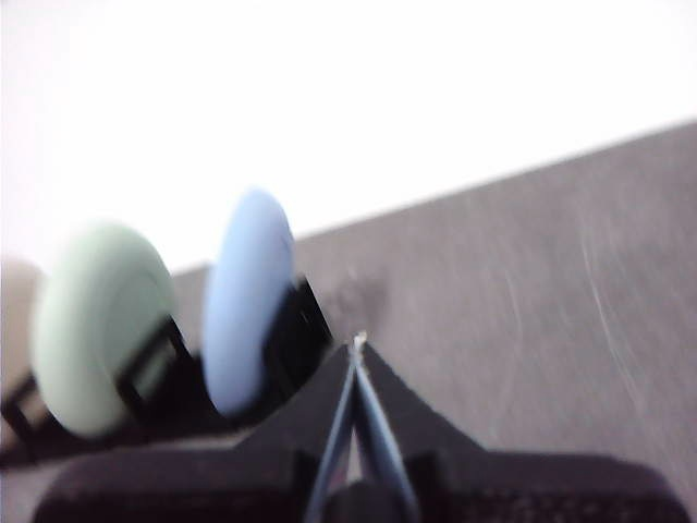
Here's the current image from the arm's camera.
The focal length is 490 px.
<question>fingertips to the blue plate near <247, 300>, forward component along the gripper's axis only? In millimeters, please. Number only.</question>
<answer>220</answer>
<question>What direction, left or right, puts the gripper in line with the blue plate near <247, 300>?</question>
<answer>left</answer>
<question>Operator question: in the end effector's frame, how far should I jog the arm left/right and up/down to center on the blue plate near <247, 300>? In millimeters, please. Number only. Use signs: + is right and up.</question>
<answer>(-82, -90)</answer>
